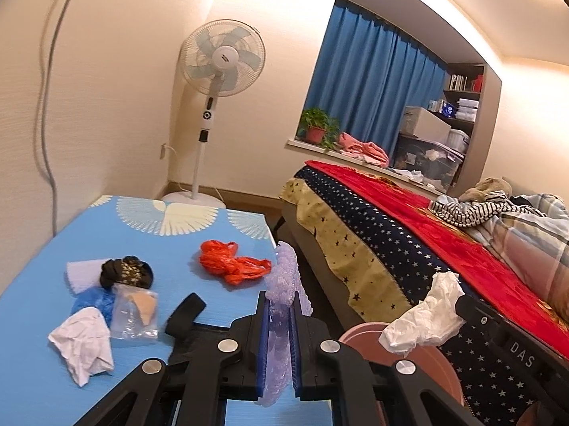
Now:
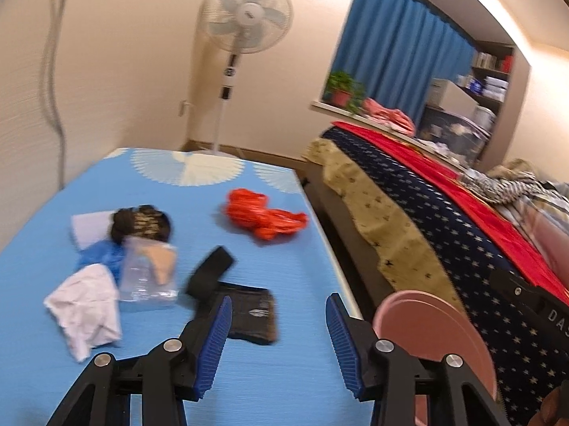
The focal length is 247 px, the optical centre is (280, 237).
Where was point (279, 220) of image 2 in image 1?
[246, 267]
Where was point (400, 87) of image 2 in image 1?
[374, 119]
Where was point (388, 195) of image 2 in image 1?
[354, 233]
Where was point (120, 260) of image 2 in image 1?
[110, 304]
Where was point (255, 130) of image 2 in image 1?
[233, 171]
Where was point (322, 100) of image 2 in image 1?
[297, 138]
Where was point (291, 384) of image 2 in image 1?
[253, 406]
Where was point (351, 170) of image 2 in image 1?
[322, 209]
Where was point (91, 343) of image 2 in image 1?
[89, 372]
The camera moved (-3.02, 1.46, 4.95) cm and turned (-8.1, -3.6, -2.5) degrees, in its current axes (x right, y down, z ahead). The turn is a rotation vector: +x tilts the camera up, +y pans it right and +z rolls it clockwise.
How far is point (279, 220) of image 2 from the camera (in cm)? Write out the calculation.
In image 1: (246, 267)
Lens distortion: small
With the camera's turn undone = (246, 267) rotated by (8.1, 3.6, 2.5) degrees = (261, 231)
Parallax in x = 261 − 279 = -18 px
Pixels from centre = 261 − 280 = -19 px
Depth = (focal length × move right − pixels from centre × move ahead) ÷ parallax = (247 × (-3.02) − (-19) × 4.95) ÷ (-18) = (-745.94 − (-94.05)) ÷ (-18) = -651.89 ÷ (-18) = 36.2 cm
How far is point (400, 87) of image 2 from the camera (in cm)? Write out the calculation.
In image 1: (374, 119)
Lens distortion: too large to triangulate
Estimated depth ≈ 188.1 cm
